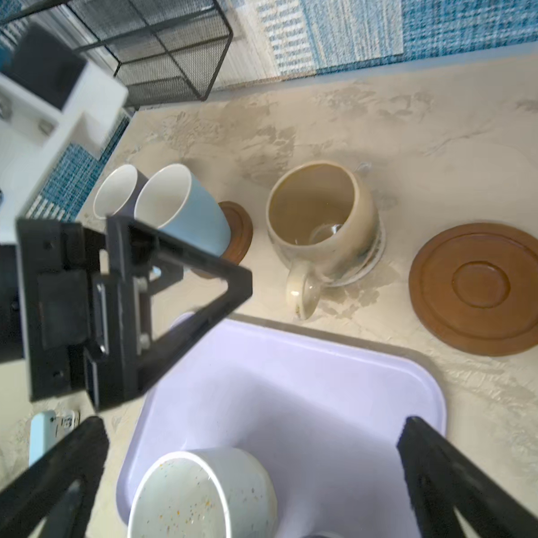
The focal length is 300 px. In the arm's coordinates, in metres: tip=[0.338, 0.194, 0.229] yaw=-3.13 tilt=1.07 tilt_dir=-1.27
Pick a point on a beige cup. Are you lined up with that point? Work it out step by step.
Beige cup: at (322, 215)
Going straight down, the gripper lands at: (364, 446)
Error right in the picture ≈ -0.001 m
Error up in the picture ≈ 0.208 m
Picture right, in the arm's axes = (cos(yaw), sin(yaw)) = (cos(-3.13), sin(-3.13)) = (-1.000, -0.012)
Picture up, in the arm's axes = (-sin(yaw), cos(yaw)) = (0.012, -1.000)
Move = error right × picture right + error up × picture up = -0.001 × (-1.000, -0.012) + 0.208 × (0.012, -1.000) = (0.003, -0.208) m
Goal = tip + move = (0.338, 0.194) + (0.003, -0.208) = (0.341, -0.014) m
Distance to move = √(0.003² + (-0.208)²) = 0.208 m
Lined up (within 0.02 m)? 0.208 ≥ 0.02, so no
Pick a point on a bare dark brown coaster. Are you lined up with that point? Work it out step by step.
Bare dark brown coaster: at (487, 283)
Going straight down, the gripper lands at: (364, 446)
Error right in the picture ≈ 0.123 m
Error up in the picture ≈ 0.112 m
Picture right, in the arm's axes = (cos(yaw), sin(yaw)) = (cos(-3.13), sin(-3.13)) = (-1.000, -0.012)
Picture up, in the arm's axes = (-sin(yaw), cos(yaw)) = (0.012, -1.000)
Move = error right × picture right + error up × picture up = 0.123 × (-1.000, -0.012) + 0.112 × (0.012, -1.000) = (-0.122, -0.113) m
Goal = tip + move = (0.338, 0.194) + (-0.122, -0.113) = (0.216, 0.081) m
Distance to move = √((-0.122)² + (-0.113)²) = 0.166 m
Lined up (within 0.02 m)? 0.166 ≥ 0.02, so no
